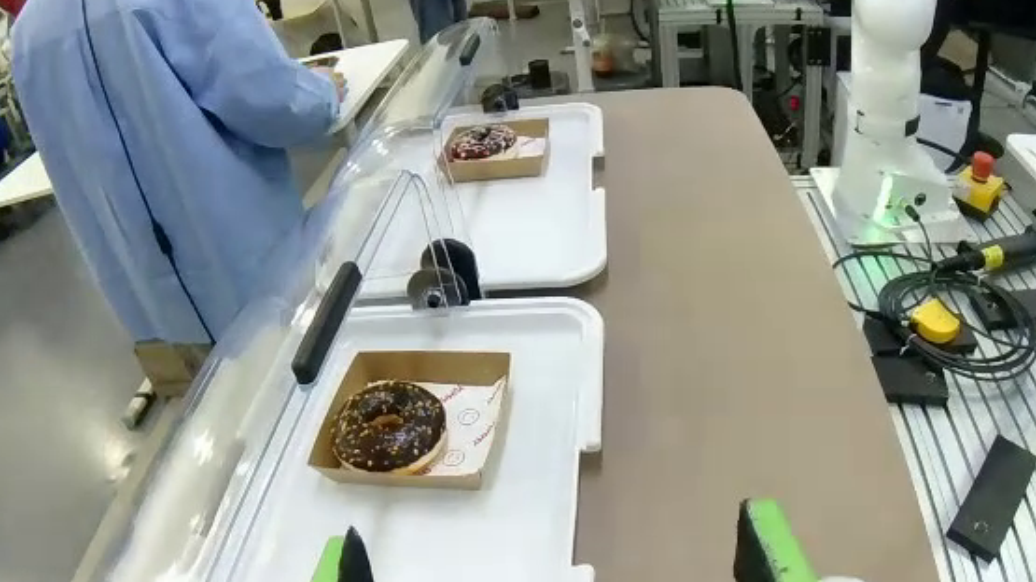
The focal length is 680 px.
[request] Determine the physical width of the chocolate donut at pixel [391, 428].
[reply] Just about 8.8 centimeters.
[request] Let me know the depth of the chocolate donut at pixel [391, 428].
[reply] 52.3 centimeters, roughly.
